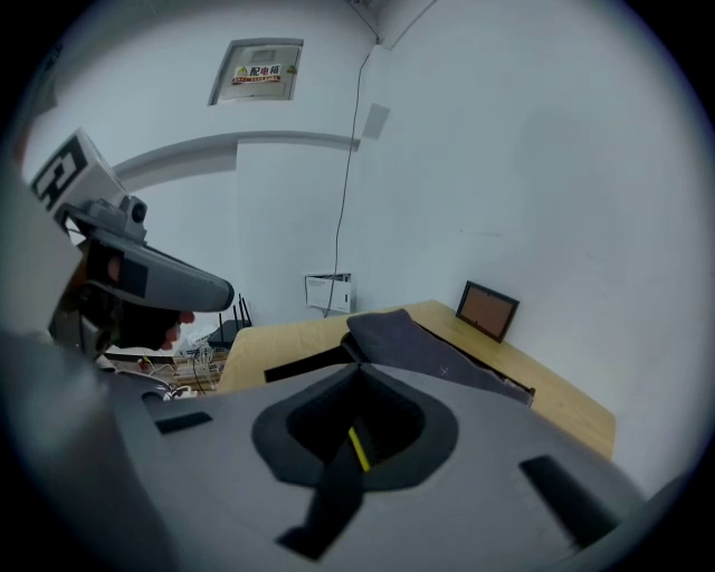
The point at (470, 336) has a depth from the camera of 36.5 cm.
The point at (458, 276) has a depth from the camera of 46.2 cm.
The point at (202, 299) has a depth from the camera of 8.0 cm.
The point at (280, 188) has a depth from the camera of 75.9 cm.
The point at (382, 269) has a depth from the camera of 87.5 cm.
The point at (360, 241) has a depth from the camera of 99.6 cm.
